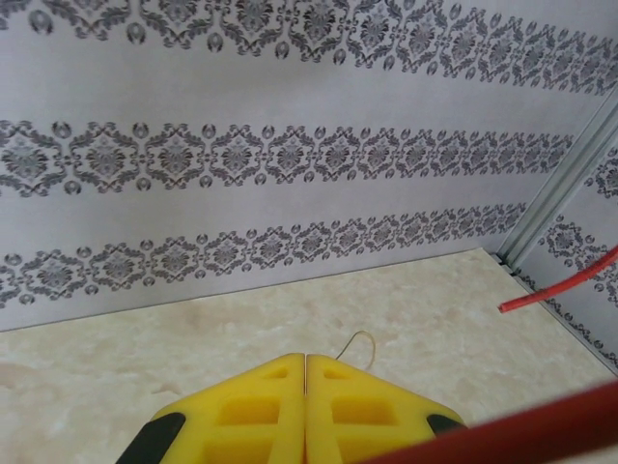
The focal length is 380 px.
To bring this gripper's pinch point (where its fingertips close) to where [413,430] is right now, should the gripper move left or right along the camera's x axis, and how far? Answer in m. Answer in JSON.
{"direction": "right", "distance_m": 0.017}

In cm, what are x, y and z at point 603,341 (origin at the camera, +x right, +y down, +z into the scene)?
(50.6, 17.9, 63.3)

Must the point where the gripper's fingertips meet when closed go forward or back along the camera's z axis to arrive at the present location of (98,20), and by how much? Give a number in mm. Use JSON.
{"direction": "forward", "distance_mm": 176}

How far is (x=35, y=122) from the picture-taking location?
11.55 inches

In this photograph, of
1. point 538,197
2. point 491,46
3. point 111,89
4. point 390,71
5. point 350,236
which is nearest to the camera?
point 111,89

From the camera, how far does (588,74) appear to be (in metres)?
0.522

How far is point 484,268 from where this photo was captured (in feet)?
2.221

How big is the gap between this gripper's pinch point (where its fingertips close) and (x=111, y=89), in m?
0.298

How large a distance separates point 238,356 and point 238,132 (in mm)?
251

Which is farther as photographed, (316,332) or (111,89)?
(316,332)

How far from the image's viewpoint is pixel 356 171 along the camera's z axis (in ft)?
1.536

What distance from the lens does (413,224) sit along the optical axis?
58.7 cm

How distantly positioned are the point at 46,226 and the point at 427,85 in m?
0.418

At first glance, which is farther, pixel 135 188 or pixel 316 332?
pixel 316 332

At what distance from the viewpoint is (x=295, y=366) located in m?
0.083

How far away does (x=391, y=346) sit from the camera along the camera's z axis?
0.501 meters

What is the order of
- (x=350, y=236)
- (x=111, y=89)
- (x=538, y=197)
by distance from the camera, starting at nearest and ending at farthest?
(x=111, y=89) → (x=350, y=236) → (x=538, y=197)

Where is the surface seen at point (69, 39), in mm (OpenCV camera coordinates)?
(-167, -140, 269)

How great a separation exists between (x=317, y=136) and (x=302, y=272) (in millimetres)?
212

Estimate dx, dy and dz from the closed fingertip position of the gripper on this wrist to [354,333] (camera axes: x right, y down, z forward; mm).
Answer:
(68, 96, 409)

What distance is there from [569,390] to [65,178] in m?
0.648

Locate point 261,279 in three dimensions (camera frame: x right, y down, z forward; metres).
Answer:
(-0.057, 0.061, 0.523)

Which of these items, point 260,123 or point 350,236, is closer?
point 260,123

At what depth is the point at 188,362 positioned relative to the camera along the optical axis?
0.423 meters

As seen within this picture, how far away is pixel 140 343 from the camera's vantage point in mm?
427

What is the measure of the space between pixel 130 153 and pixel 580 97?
0.611 metres

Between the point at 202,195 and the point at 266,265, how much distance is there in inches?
5.82
